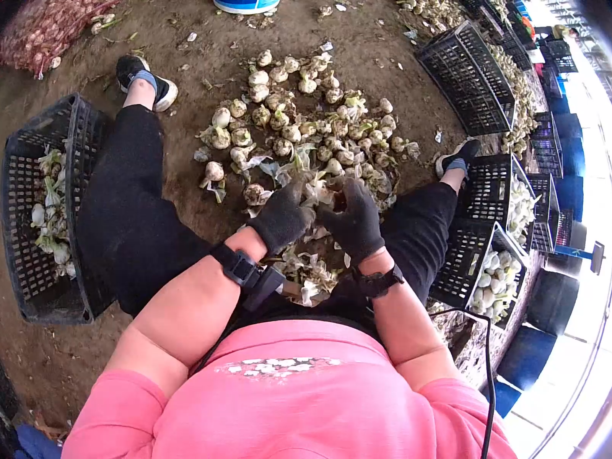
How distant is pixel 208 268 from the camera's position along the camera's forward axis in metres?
0.26

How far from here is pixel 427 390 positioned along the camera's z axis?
0.594 feet

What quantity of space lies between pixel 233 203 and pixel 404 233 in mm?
412

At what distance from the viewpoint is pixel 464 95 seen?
640 mm

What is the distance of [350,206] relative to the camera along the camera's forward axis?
0.34 metres

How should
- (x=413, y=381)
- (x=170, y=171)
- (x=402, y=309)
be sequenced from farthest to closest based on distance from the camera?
(x=170, y=171) > (x=402, y=309) > (x=413, y=381)

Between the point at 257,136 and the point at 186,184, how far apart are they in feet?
0.69

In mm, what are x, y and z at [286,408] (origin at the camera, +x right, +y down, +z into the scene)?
(-13, 133, 138)

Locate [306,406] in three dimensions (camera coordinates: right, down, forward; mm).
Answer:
(1, 132, 140)

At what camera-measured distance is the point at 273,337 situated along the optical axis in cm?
26.5

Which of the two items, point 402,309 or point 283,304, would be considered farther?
point 283,304

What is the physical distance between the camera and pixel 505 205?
22.51 inches

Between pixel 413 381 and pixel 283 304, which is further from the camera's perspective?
pixel 283 304

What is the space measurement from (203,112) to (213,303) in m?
0.47

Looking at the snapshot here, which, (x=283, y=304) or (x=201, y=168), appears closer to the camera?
(x=283, y=304)

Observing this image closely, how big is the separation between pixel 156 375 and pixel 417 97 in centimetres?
95.9

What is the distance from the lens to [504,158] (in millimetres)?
613

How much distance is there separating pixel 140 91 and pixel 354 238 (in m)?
0.52

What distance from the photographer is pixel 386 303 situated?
0.32m

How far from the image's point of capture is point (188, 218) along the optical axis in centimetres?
51.0

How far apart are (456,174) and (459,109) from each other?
333 mm

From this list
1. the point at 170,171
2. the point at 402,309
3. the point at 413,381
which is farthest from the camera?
the point at 170,171

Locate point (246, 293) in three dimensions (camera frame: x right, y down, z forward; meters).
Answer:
(-0.079, 0.086, 0.302)
